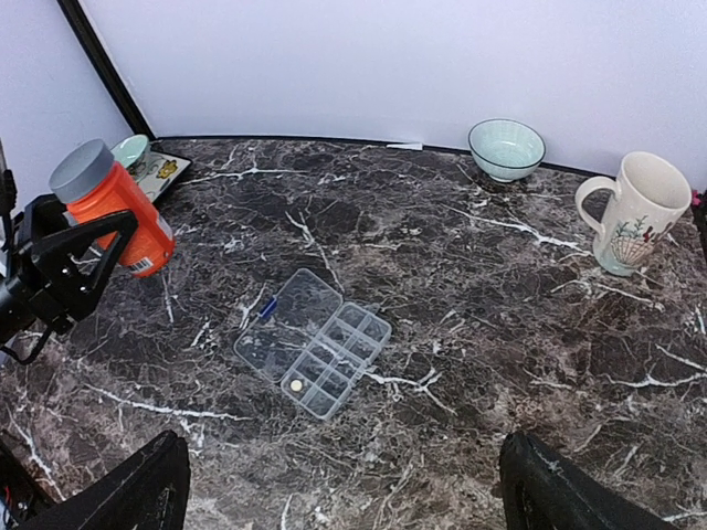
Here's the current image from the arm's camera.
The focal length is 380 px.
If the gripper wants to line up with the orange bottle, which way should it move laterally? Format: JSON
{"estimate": "left"}

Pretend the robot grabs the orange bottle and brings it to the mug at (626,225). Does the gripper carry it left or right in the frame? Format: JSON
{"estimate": "right"}

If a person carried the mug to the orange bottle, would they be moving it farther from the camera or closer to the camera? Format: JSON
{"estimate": "closer"}

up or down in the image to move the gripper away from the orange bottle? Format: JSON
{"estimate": "down"}

